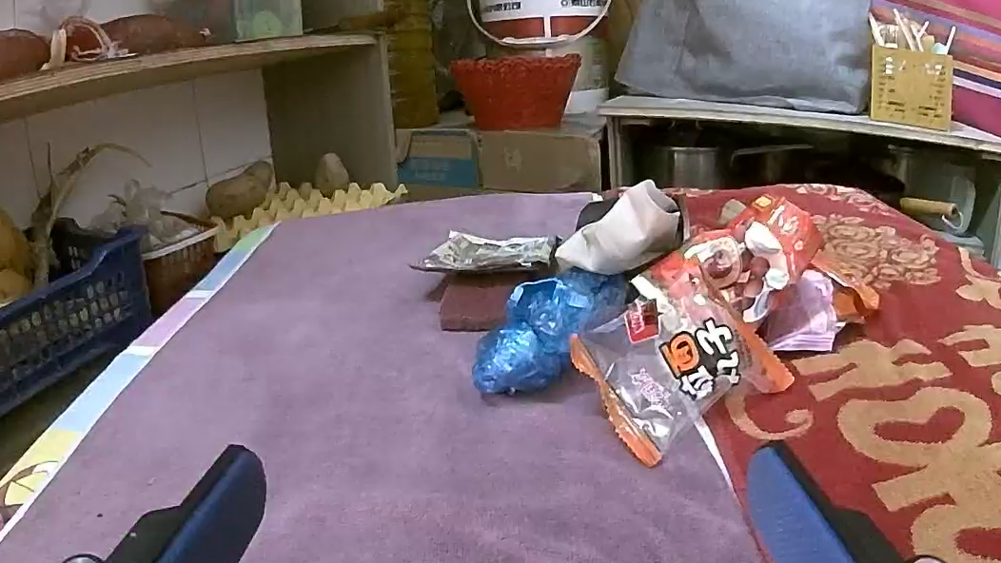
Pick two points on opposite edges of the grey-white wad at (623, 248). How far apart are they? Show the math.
Actual size ≈ 3.7 cm
Endpoints: (604, 213), (634, 268)
Apparent size = √((634 - 604)² + (268 - 213)²) = 63 px
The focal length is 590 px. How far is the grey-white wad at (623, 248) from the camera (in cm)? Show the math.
Depth = focal length · actual size / apparent size = 590 · 3.7 / 63 = 34.7 cm
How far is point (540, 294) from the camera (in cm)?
29.4
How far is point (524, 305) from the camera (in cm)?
29.1
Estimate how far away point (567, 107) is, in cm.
111.3
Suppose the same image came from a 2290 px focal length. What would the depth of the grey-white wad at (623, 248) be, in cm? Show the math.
Depth = focal length · actual size / apparent size = 2290 · 3.7 / 63 = 134.5 cm
